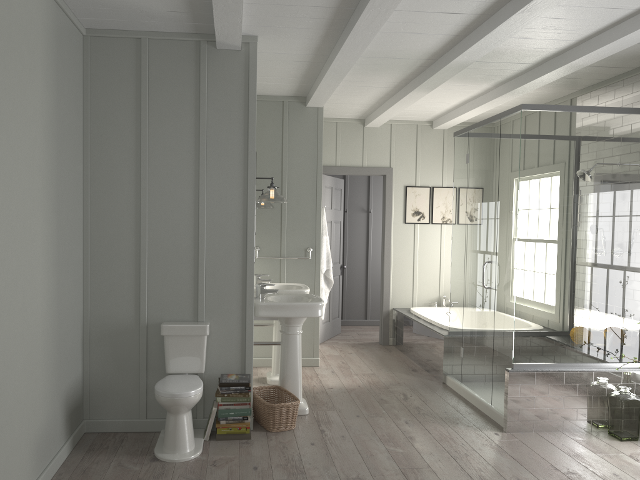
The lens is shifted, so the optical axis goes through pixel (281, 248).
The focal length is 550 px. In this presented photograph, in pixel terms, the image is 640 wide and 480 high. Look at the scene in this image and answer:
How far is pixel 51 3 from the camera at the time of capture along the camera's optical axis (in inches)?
122

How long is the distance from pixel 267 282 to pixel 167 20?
247cm

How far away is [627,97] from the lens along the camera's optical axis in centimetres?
457

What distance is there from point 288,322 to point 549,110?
2.45 m

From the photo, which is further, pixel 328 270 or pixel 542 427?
pixel 328 270

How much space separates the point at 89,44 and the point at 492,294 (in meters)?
3.49

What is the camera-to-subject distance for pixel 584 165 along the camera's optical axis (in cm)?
399

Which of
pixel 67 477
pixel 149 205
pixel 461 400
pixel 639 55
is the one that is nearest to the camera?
pixel 67 477

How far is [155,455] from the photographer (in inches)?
137

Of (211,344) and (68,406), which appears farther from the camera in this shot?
(211,344)

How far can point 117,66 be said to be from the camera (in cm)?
377

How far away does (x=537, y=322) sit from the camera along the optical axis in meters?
4.01

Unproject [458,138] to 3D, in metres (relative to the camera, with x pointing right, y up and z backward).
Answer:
(1.62, 1.01, -5.04)

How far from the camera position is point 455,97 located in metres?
5.54

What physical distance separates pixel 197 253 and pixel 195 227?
18 centimetres

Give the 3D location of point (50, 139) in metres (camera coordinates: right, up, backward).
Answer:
(-1.30, 0.62, -3.12)

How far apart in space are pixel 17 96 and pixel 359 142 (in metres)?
4.70

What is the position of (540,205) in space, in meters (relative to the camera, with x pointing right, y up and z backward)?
(1.86, 0.31, -3.97)

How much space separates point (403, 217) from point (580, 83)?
248 centimetres

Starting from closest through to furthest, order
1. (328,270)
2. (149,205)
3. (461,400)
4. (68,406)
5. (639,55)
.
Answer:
1. (68,406)
2. (149,205)
3. (639,55)
4. (461,400)
5. (328,270)

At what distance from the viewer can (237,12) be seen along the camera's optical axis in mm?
3171

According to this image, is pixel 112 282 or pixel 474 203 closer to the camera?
pixel 112 282

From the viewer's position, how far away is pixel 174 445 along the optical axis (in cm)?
348
